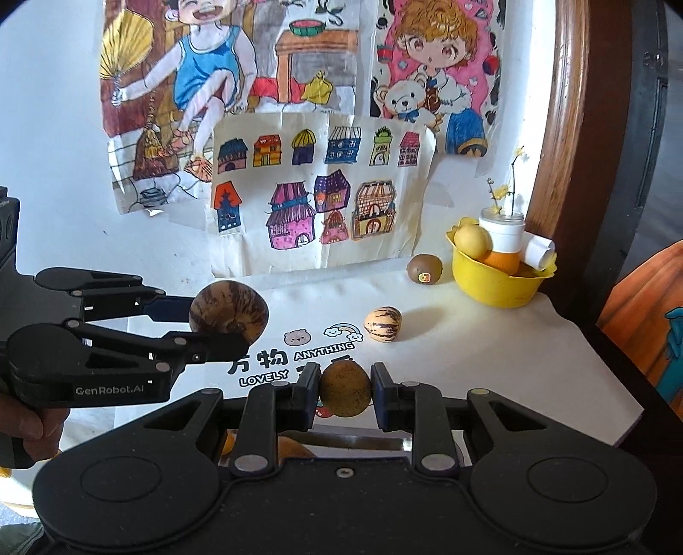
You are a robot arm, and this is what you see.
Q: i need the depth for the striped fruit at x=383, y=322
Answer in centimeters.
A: 43.7 centimeters or so.
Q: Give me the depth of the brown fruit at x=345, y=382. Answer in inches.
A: Depth: 4.9 inches.
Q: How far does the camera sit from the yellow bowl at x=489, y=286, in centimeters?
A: 49.1 centimeters from the camera.
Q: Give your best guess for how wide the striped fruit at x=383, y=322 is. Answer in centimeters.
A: 5.0 centimeters, roughly.
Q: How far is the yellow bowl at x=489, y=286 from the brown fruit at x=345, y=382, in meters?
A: My estimate is 0.441 meters.
